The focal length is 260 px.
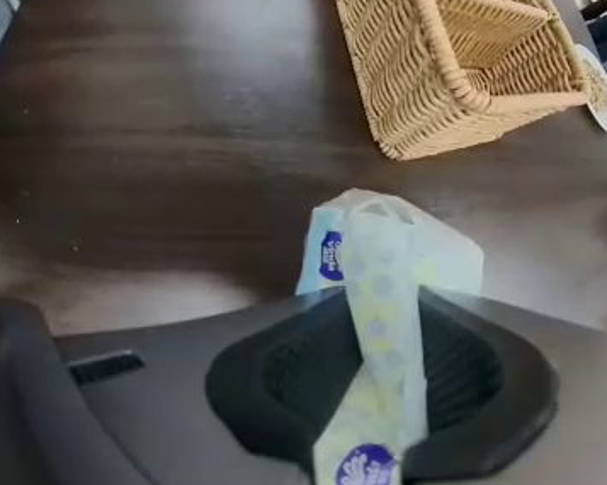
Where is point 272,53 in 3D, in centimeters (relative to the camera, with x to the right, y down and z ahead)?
(-2.8, -12.1, 14.7)

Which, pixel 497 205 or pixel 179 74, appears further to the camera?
pixel 497 205

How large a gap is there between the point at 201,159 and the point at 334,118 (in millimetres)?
85

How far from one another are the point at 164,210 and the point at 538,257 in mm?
296

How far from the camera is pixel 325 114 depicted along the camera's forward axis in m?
0.15

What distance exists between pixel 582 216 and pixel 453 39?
10.36 inches

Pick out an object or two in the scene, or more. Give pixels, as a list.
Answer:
- small pale tissue packet (371, 315)

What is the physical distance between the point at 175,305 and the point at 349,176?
0.421 ft

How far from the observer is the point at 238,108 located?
0.15 m

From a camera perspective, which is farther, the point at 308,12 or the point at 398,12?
the point at 308,12

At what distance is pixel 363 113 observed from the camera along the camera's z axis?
0.16 meters

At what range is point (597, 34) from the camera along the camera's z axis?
0.60 meters

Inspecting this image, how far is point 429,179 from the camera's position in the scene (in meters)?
0.16

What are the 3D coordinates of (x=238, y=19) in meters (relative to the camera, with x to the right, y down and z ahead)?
(-0.057, -0.146, 0.142)

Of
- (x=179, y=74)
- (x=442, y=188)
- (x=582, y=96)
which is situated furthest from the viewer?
(x=442, y=188)

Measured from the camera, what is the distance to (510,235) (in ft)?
0.58

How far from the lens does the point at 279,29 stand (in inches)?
5.71

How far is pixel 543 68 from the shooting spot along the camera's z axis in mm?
98
